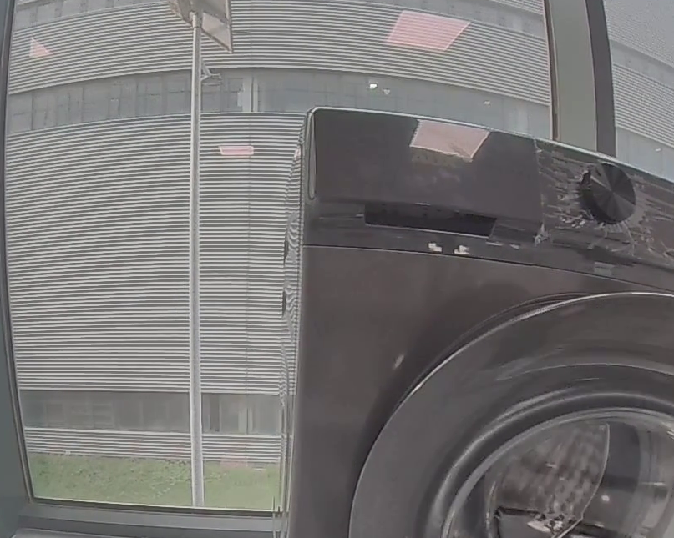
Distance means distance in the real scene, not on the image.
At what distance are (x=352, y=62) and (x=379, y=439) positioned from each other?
0.954 m

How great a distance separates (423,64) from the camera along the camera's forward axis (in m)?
1.093

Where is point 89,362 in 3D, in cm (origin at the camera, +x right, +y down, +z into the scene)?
(-61.2, 20.6, 95.5)

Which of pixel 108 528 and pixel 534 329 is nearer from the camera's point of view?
pixel 534 329

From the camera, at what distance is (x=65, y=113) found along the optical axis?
0.960 m

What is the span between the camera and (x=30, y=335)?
929 mm

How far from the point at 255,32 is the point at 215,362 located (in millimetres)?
802

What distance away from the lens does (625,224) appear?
0.423 metres

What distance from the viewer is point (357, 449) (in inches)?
15.19

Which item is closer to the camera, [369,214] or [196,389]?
[369,214]

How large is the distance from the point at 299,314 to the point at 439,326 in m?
0.127

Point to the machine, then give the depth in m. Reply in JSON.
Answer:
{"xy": [477, 444], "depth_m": 0.388}

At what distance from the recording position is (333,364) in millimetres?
384

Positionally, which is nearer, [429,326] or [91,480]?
[429,326]

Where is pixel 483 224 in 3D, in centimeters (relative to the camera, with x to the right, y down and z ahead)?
(12.9, -4.2, 39.8)

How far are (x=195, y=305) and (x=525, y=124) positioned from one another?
3.109 feet

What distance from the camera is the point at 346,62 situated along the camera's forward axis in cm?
106.2

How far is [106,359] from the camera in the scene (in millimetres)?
962
